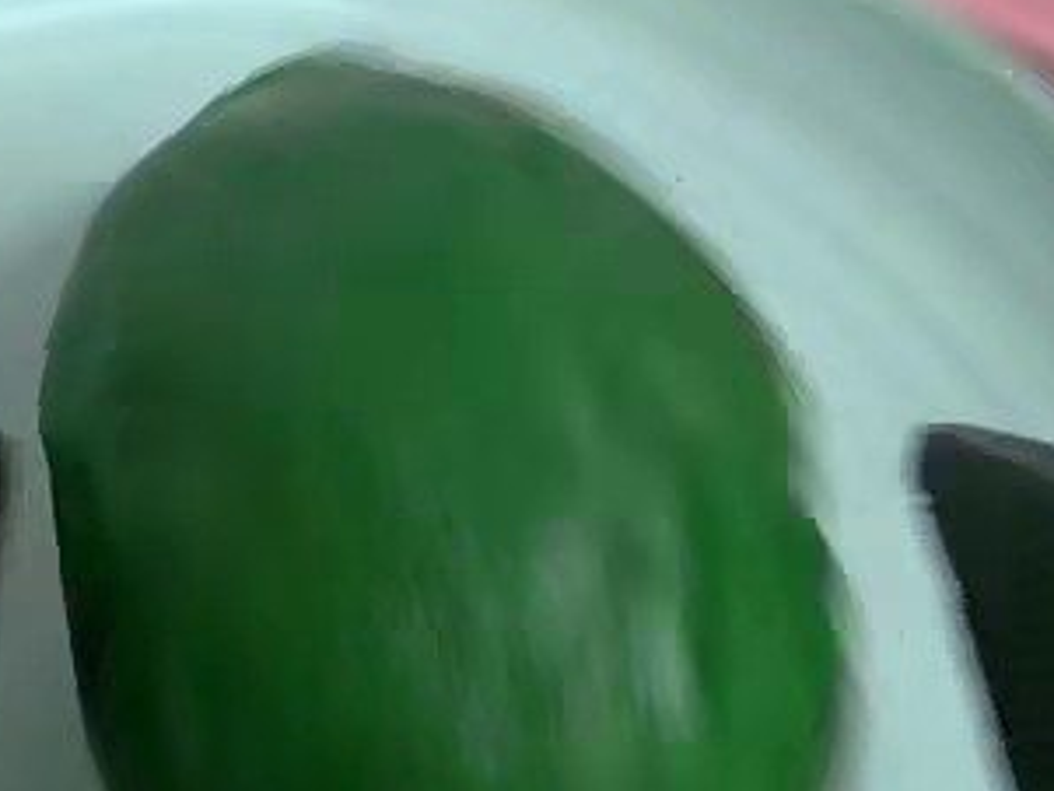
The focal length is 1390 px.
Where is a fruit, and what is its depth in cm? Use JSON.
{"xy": [432, 582], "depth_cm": 7.8}
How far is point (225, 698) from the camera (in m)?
0.081
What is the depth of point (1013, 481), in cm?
8.8
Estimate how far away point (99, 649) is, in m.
0.090
